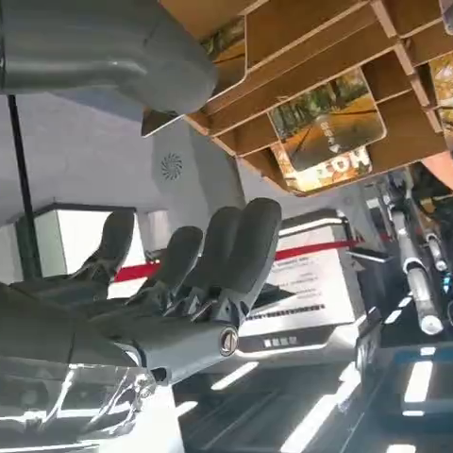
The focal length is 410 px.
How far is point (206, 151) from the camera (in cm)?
138.5
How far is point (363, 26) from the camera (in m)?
0.183
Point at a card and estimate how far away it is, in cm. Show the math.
Position in the image: (328, 122)
Edges: (280, 141), (374, 100)
Apparent size = √((374 − 280)² + (141 − 100)²) = 103 px
Actual size ≈ 5.4 cm
Depth = focal length × actual size / apparent size = 410 × 5.4 / 103 = 21.5 cm
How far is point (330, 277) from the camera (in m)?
7.782
